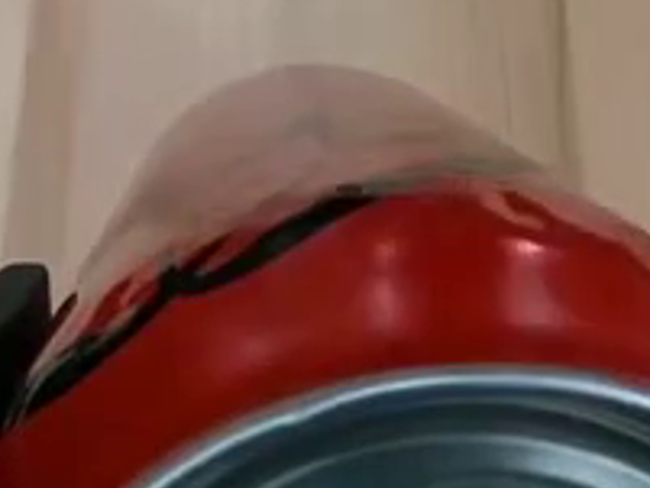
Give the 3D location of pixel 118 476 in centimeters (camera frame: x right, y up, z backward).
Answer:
(-1.3, -1.4, -6.4)

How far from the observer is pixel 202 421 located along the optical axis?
6.3 centimetres

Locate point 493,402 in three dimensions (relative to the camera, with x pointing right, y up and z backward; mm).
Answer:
(10, -9, -62)

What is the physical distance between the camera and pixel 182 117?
0.26 metres

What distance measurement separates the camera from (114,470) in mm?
65

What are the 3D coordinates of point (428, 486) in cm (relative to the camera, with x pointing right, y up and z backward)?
(0.6, -1.4, -6.3)

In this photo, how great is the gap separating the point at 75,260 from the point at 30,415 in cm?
17.8

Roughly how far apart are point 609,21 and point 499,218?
218 millimetres

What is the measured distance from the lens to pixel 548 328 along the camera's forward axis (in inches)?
2.52

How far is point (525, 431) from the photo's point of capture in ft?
0.21

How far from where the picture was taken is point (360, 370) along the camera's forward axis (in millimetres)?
62

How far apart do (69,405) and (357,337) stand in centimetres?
2.0

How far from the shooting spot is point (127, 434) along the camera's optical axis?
0.07m

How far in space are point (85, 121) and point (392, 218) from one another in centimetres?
20.0

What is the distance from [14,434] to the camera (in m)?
0.07

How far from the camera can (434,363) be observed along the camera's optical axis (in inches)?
2.44

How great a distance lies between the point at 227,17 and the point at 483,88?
0.07m

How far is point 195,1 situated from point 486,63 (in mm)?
77
